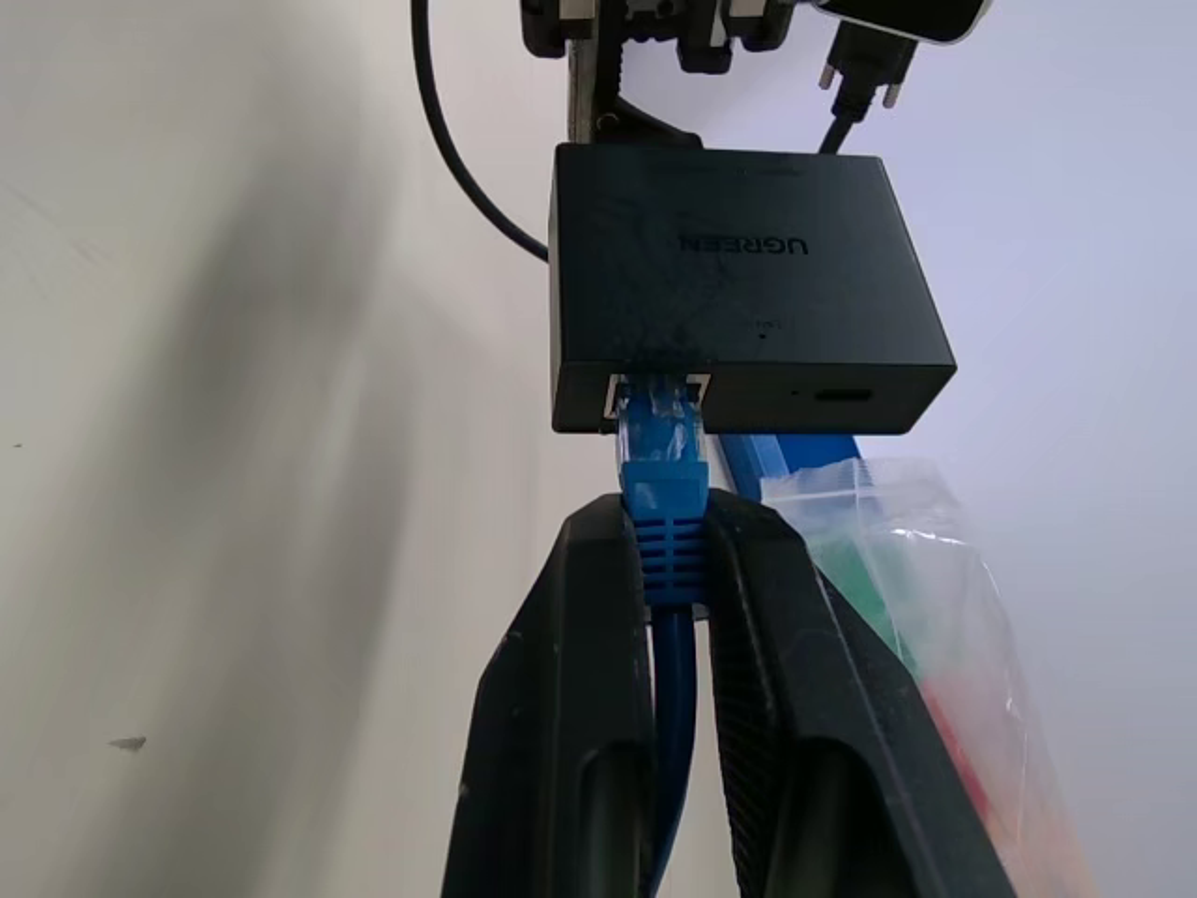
Compute the depth of the small black box at (758, 275) in camera coordinates. Use inches. Answer in JSON. -> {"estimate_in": 4.6}
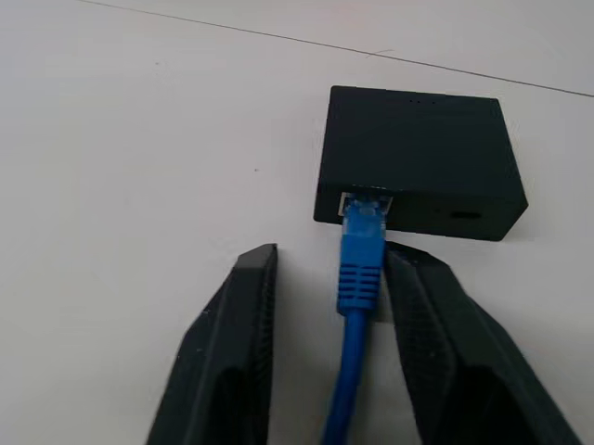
Compute the depth of the small black box at (430, 152) in camera coordinates. Use inches. Answer in JSON. -> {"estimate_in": 4.1}
